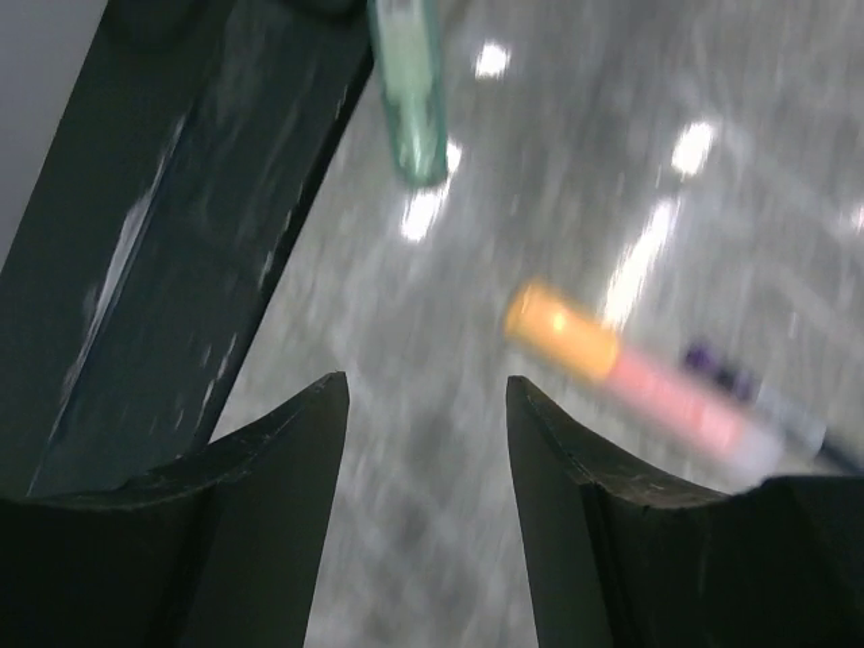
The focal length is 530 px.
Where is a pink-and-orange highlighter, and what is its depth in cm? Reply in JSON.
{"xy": [706, 421], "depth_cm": 20.4}
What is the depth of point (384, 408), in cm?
23.2
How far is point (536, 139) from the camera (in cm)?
22.4
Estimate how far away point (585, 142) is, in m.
0.22
